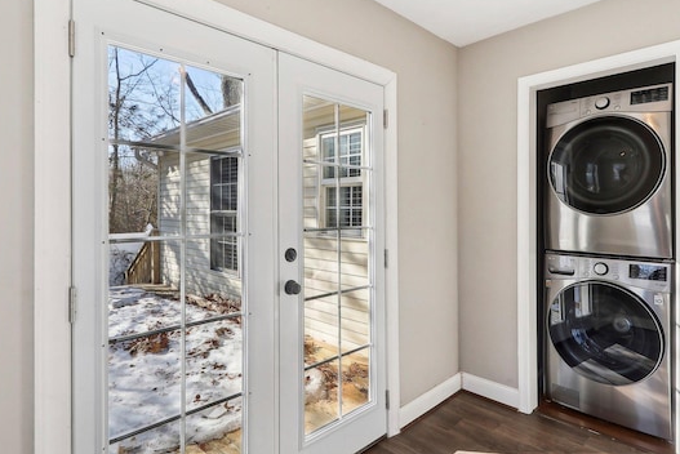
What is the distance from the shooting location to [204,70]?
1.55 meters

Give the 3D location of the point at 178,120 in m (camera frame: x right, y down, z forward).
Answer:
(-0.61, -0.41, 1.49)

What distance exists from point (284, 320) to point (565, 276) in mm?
1842

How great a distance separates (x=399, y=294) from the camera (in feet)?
7.91

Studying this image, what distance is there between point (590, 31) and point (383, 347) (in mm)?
2235

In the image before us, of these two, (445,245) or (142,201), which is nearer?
(142,201)

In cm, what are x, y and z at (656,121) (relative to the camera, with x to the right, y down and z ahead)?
(175, -58, 208)

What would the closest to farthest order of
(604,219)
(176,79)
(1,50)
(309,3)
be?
(1,50), (176,79), (309,3), (604,219)

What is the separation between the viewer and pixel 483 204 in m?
2.75

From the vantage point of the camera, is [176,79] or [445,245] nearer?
[176,79]

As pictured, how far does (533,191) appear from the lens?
253 centimetres

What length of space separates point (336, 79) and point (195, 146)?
2.80 feet

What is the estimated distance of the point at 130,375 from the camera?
141 cm

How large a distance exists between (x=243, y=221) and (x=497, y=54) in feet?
7.00

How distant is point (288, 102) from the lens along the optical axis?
5.89 ft

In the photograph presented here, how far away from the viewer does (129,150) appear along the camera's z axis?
138 cm

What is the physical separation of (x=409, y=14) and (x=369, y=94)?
2.15 feet

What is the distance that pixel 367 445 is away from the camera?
7.24ft

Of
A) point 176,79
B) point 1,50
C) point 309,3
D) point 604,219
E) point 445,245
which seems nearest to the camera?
point 1,50

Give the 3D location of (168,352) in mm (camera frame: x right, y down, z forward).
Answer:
(-635, 465, 1484)

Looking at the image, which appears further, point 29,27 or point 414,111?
point 414,111

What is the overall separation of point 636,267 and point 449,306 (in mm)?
1159

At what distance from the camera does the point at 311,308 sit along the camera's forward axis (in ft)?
6.40
